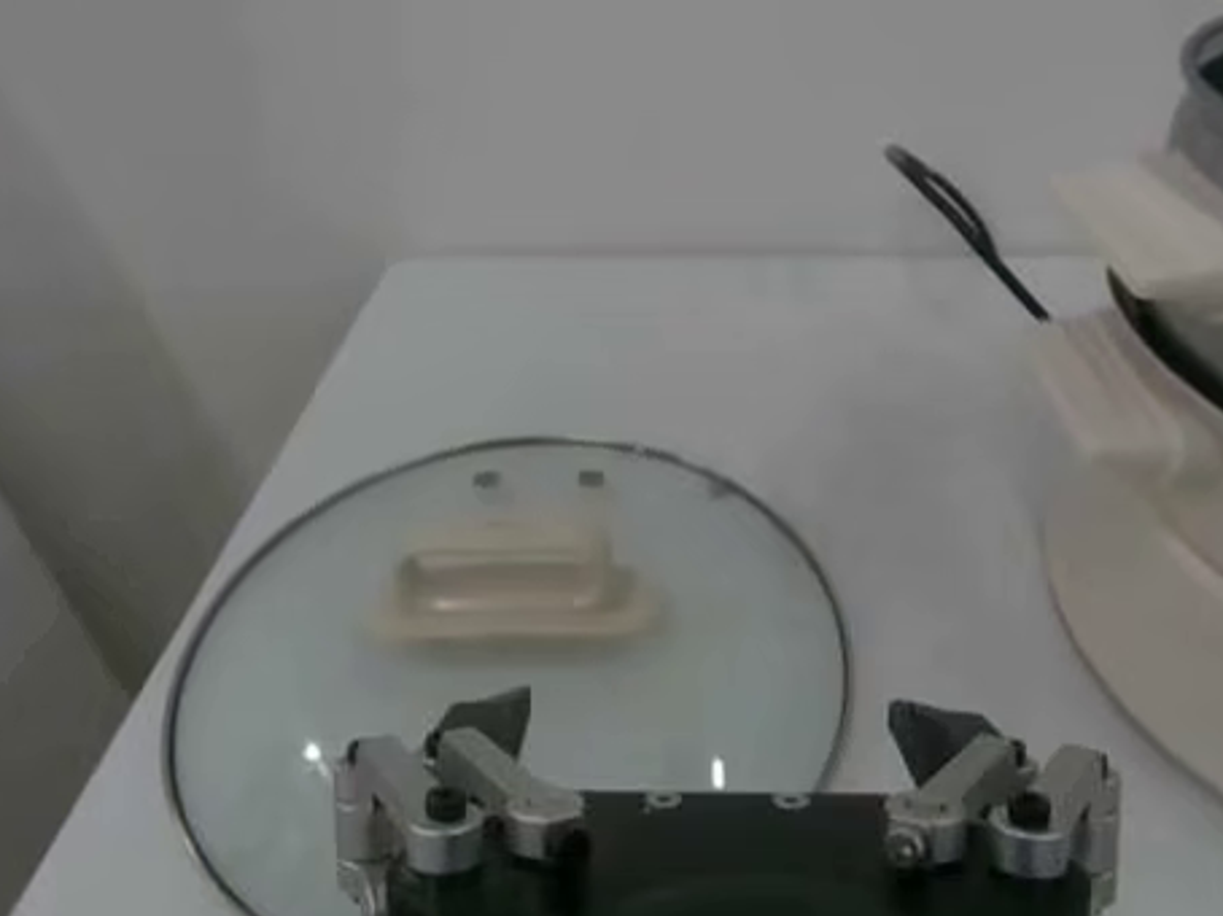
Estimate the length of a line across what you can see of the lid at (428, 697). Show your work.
Real span ~ 27.8 cm
Edges: (174, 799), (804, 548)
Span in pixels = sqrt((804 - 174)**2 + (799 - 548)**2) = 678 px
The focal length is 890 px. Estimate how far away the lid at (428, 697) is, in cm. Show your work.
Depth = focal length * real span / span in pixels = 890 * 27.8 / 678 = 36.5 cm
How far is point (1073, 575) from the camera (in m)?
0.374
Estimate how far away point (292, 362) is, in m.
0.711
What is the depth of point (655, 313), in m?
0.587
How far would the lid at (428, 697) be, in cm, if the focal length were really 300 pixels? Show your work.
Depth = focal length * real span / span in pixels = 300 * 27.8 / 678 = 12.3 cm
